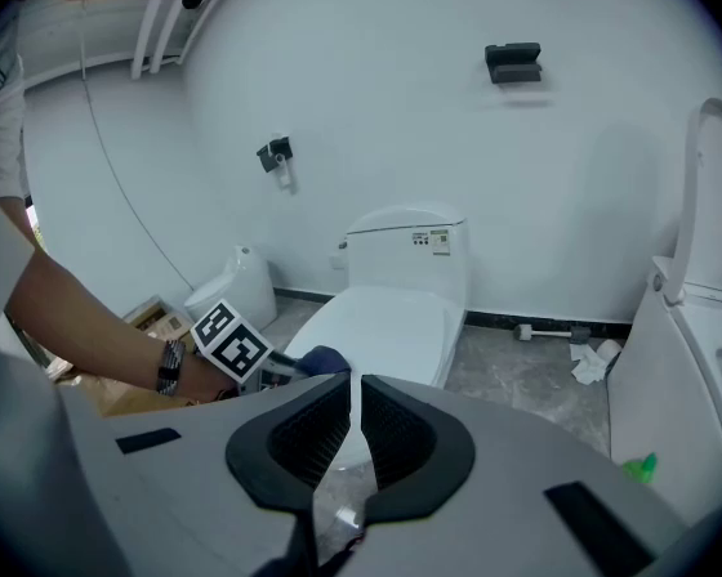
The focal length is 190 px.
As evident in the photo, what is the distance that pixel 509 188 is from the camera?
0.535 meters

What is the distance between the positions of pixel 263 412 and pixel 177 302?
1.936 m

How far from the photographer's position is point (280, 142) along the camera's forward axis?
2.638ft

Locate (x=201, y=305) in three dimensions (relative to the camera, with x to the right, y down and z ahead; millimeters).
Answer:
(-986, 117, 1002)

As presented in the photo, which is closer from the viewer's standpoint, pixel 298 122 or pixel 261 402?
pixel 261 402

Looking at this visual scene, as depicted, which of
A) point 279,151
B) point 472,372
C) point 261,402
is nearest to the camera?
point 261,402

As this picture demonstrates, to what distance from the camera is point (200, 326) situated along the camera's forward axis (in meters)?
0.215

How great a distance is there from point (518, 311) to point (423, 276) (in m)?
0.591

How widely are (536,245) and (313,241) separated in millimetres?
1123

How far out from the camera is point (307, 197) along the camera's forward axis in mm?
992

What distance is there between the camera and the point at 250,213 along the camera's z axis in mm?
1300

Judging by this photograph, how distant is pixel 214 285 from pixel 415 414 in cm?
149.0

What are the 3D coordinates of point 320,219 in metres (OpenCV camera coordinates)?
(-0.227, -0.386, 1.034)

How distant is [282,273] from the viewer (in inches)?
59.98

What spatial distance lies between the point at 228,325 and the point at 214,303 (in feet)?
3.689

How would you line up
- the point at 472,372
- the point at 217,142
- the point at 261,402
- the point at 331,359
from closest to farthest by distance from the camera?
the point at 261,402 < the point at 331,359 < the point at 472,372 < the point at 217,142

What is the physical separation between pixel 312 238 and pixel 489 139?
100.7 cm

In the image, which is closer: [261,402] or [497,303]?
[261,402]

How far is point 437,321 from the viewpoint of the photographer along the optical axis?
405mm

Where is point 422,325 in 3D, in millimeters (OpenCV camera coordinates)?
(133, 80, 410)

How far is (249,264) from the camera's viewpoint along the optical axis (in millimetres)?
1185

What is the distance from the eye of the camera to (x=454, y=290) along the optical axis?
1.668 feet
